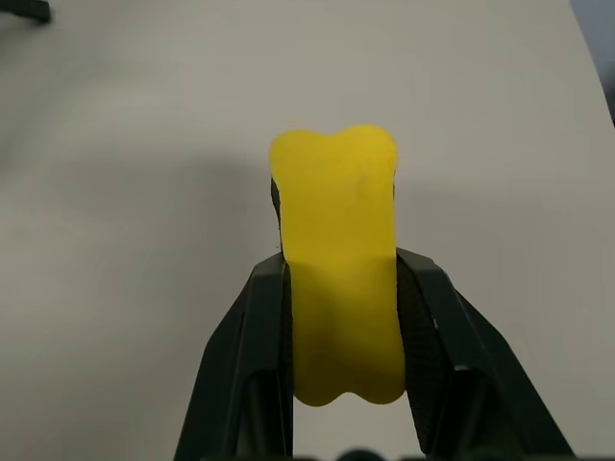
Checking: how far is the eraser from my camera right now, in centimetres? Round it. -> 9 cm.
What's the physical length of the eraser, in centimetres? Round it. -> 6 cm.
